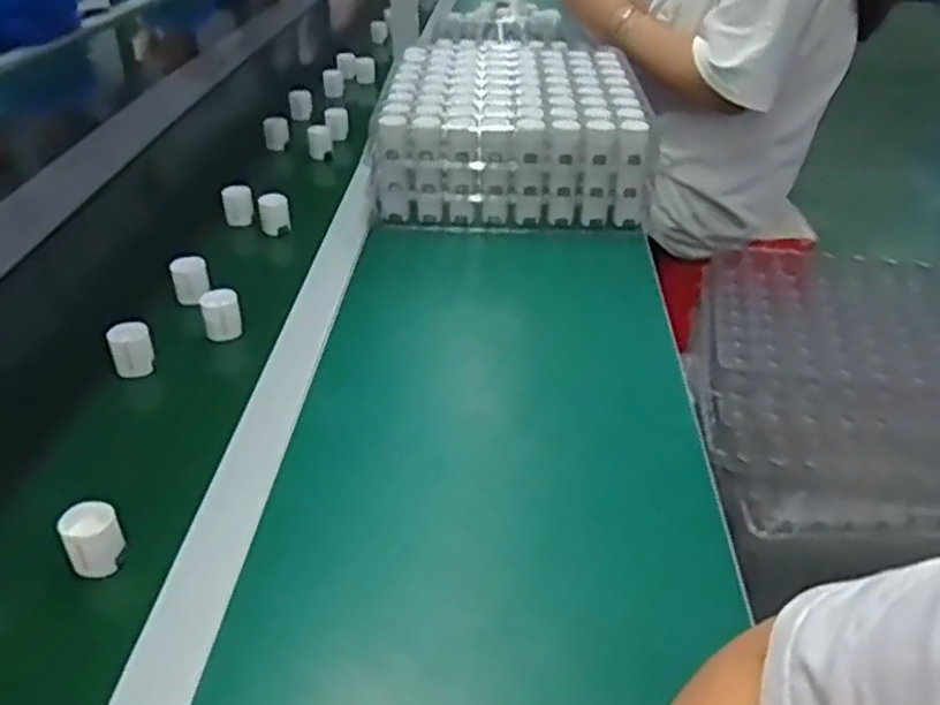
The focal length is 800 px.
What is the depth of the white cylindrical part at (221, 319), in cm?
70.6
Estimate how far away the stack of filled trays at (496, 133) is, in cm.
97.4
